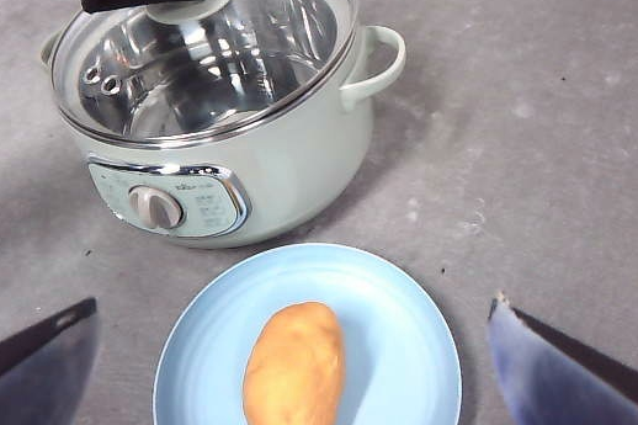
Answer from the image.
To check whether a tray fits between them, you run a ruler from the knob at (157, 208) toward the potato at (293, 381). Which way in the picture does it point, left or right? Answer in JSON. -> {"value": "right"}
If the knob at (157, 208) swapped spots with whatever lies at the centre of the frame, would the centre item head left or right? Answer in JSON. -> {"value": "left"}
Turn the image upside down: which of the potato at (293, 381) or the knob at (157, 208) would now appear lower? Answer in JSON. -> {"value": "the knob"}
